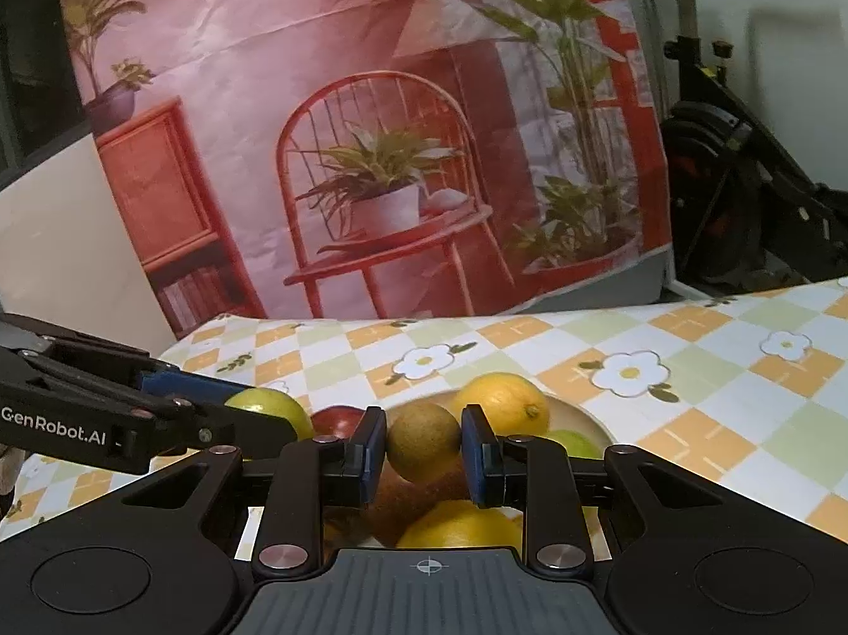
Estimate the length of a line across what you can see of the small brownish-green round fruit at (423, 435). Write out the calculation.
Actual size ≈ 2.4 cm
Edges: (423, 404), (423, 481)
Size in the image = 481 - 404 = 77 px
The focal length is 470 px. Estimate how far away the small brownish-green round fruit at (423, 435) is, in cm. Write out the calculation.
Distance from the camera = focal length · actual size / size in the image = 470 · 2.4 / 77 = 14.6 cm
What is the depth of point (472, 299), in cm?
104.9
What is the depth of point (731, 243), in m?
1.028
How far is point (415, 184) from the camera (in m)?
0.937
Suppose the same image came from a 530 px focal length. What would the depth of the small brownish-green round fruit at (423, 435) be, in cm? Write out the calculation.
Distance from the camera = focal length · actual size / size in the image = 530 · 2.4 / 77 = 16.5 cm
